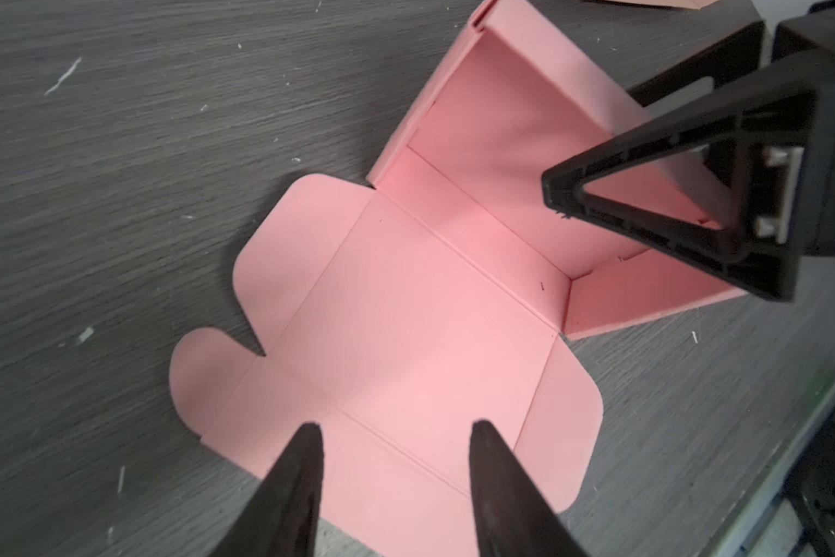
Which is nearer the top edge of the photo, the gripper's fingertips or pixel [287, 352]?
pixel [287, 352]

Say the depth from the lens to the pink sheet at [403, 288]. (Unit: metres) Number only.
0.206

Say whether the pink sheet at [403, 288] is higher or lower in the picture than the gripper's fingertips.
higher

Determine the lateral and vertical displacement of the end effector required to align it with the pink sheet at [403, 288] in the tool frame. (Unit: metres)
0.008 to the right; 0.029 down

